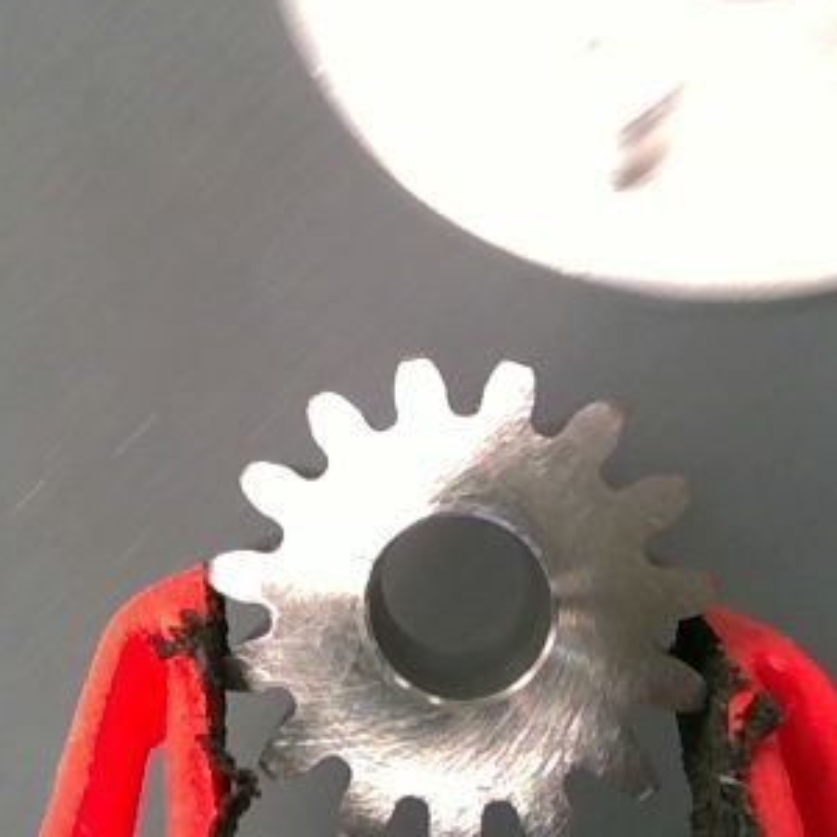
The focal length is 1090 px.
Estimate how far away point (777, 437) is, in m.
0.151
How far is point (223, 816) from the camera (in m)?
0.077
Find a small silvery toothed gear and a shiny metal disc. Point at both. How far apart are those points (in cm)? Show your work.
Small silvery toothed gear: pixel (454, 749), depth ≈ 8.2 cm
Shiny metal disc: pixel (635, 112), depth ≈ 15.2 cm
Gap across the image ≈ 7.2 cm
Depth gap = 15.2 - 8.2 = 7.0 cm
Straight-line distance = sqrt(gap across the image^2 + depth gap^2) = sqrt(7.2^2 + 7.0^2) = 10.0 cm
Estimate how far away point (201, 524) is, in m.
0.155
